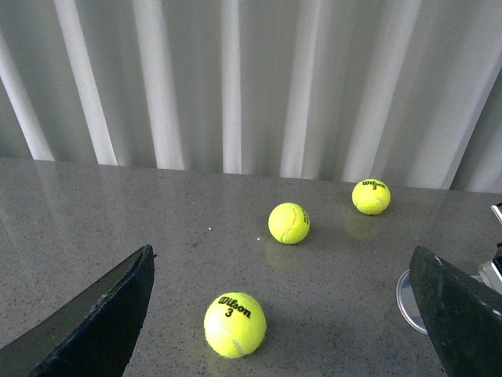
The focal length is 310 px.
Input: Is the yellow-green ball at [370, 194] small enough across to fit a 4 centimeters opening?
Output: no
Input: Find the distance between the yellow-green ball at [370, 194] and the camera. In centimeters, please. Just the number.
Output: 58.2
